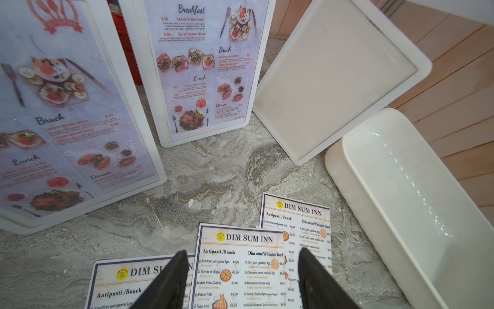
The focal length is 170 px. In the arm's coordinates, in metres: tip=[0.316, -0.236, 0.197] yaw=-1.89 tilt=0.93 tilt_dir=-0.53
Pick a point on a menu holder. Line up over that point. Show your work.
Menu holder: at (199, 43)
Going straight down, the gripper lands at: (208, 248)
Error right in the image ≈ -0.042 m
Error up in the image ≈ 0.202 m
Image right, in the arm's axes = (cos(yaw), sin(yaw)) = (cos(-1.89), sin(-1.89)) = (-0.314, -0.949)
Image up, in the arm's axes = (-sin(yaw), cos(yaw)) = (0.949, -0.314)
Move = error right × image right + error up × image up = -0.042 × (-0.314, -0.949) + 0.202 × (0.949, -0.314) = (0.205, -0.024) m
New position = tip + move = (0.316, -0.236) + (0.205, -0.024) = (0.521, -0.260) m
Length of the move = √(0.205² + (-0.024)²) = 0.206 m
Lined up already (within 0.02 m)? 0.206 ≥ 0.02, so no
